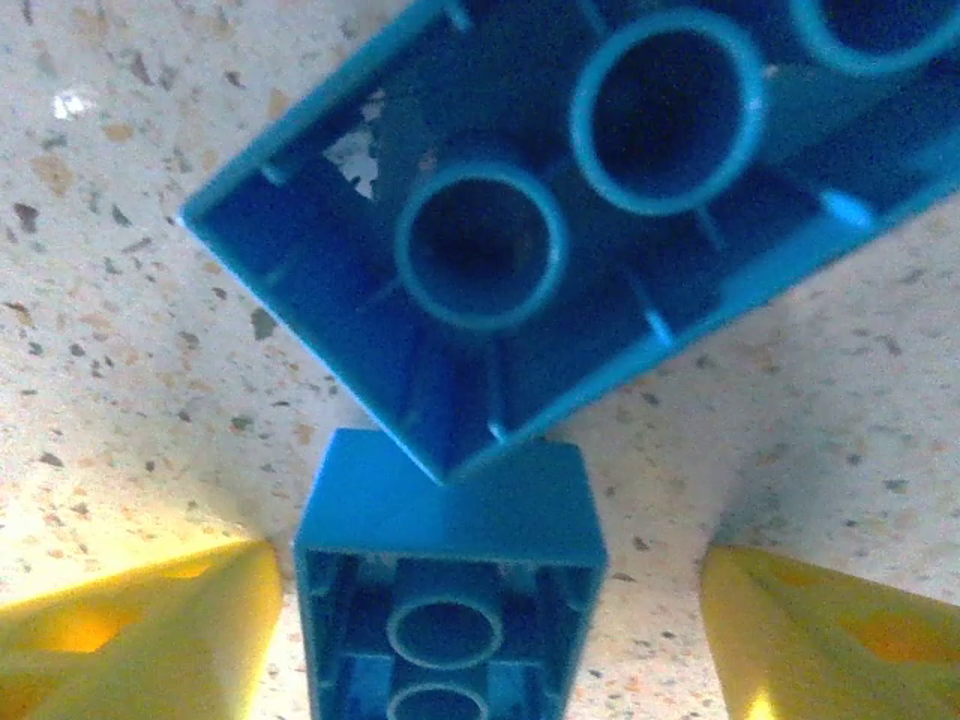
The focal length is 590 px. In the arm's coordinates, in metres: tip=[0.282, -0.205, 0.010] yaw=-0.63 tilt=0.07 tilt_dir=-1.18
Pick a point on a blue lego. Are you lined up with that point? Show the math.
Blue lego: at (465, 554)
Going straight down, the gripper lands at: (487, 573)
Gap right in the picture ≈ -0.003 m
Gap up in the picture ≈ 0.031 m
Picture right, in the arm's axes = (cos(yaw), sin(yaw)) = (cos(-0.63), sin(-0.63)) = (0.808, -0.589)
Picture up, in the arm's axes = (-sin(yaw), cos(yaw)) = (0.589, 0.808)
Move = gap right × picture right + gap up × picture up = -0.003 × (0.808, -0.589) + 0.031 × (0.589, 0.808) = (0.016, 0.027) m
New position = tip + move = (0.282, -0.205) + (0.016, 0.027) = (0.298, -0.178) m
Length of the move = √(0.016² + 0.027²) = 0.031 m
Lined up (within 0.02 m)? 0.031 ≥ 0.02, so no
